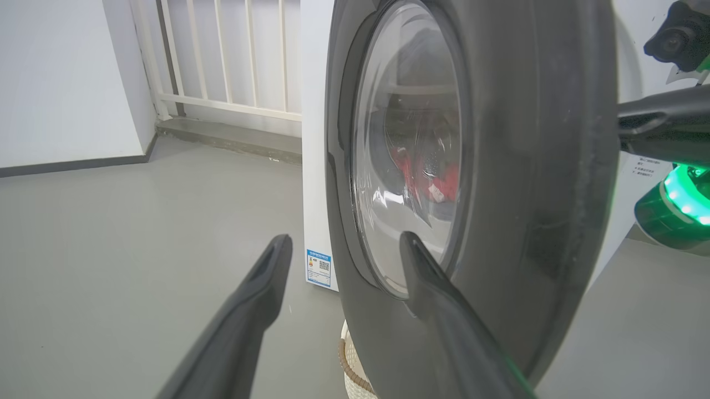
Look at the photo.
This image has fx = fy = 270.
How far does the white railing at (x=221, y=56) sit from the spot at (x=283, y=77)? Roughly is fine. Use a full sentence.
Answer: The distance of the spot at (x=283, y=77) from the white railing at (x=221, y=56) is about 330 mm.
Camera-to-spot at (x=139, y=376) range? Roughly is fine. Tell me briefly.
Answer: The camera depth at the spot at (x=139, y=376) is 524 mm.
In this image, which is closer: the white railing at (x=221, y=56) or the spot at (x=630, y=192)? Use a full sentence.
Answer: Of the white railing at (x=221, y=56) and the spot at (x=630, y=192), nearest the camera position is the spot at (x=630, y=192).
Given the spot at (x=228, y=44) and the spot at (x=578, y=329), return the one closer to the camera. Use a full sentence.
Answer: Looking at the spot at (x=228, y=44) and the spot at (x=578, y=329), what sits nearer the lens is the spot at (x=578, y=329).
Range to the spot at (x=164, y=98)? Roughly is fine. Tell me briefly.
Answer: The depth of the spot at (x=164, y=98) is 1412 mm.
